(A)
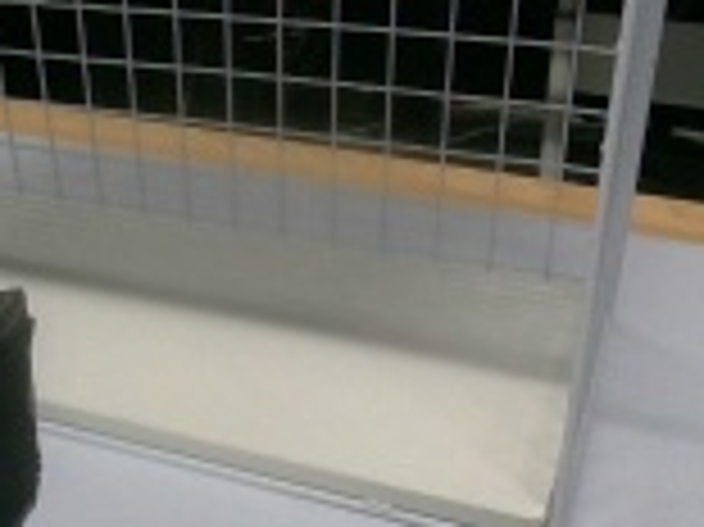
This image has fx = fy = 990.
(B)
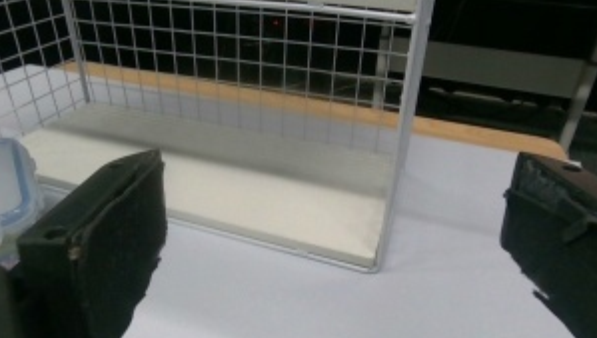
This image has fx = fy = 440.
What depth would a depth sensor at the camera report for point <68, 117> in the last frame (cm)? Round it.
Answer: 50
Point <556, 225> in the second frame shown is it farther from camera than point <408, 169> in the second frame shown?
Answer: no
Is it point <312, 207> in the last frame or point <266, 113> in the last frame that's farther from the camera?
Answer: point <266, 113> in the last frame
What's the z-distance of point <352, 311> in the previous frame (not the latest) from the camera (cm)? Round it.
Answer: 43
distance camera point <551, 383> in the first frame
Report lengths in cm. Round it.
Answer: 38
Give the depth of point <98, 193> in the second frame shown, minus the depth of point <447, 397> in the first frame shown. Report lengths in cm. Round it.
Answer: -30
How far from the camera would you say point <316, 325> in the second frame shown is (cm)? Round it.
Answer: 29
